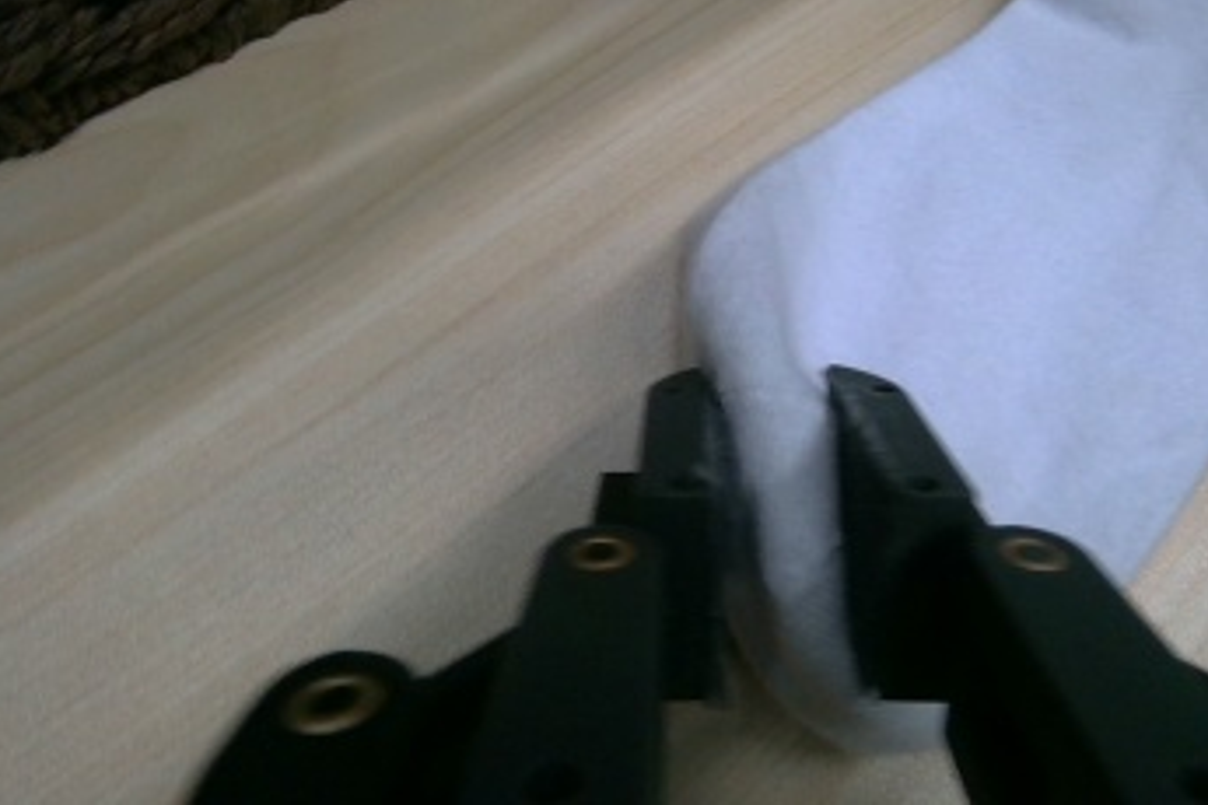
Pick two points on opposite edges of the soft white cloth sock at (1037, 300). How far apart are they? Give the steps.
Physical span: about 8.0 cm
Edge pixels: (870, 105), (1195, 485)
Span in the image = sqrt((1195 - 870)^2 + (485 - 105)^2) = 500 px
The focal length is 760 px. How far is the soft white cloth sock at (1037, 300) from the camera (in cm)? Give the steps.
Distance from the camera = focal length * physical span / span in the image = 760 * 8.0 / 500 = 12.2 cm
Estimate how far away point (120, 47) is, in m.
0.12
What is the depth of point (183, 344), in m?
0.11
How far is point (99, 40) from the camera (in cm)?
11.8
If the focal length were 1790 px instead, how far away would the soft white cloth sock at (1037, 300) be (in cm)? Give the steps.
Distance from the camera = focal length * physical span / span in the image = 1790 * 8.0 / 500 = 28.6 cm
